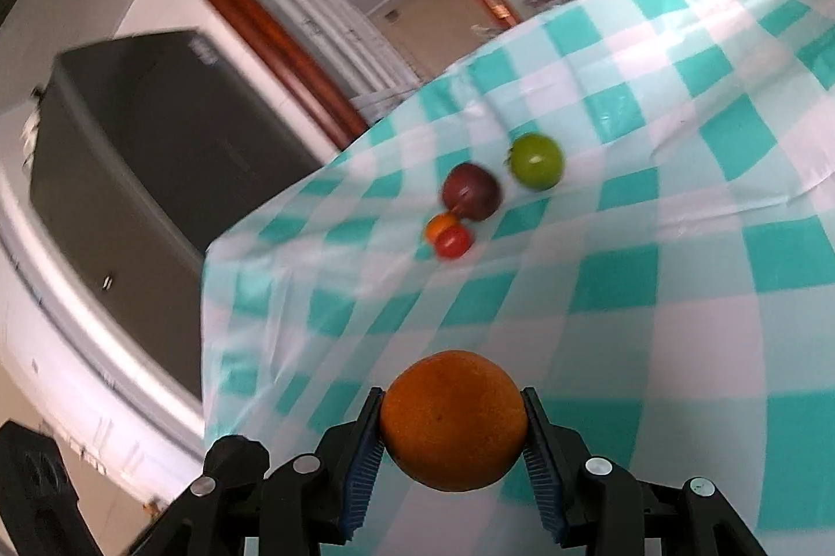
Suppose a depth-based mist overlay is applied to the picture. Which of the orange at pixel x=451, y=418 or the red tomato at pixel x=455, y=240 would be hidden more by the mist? the red tomato
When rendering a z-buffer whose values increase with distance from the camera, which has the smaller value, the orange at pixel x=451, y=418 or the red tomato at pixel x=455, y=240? the orange
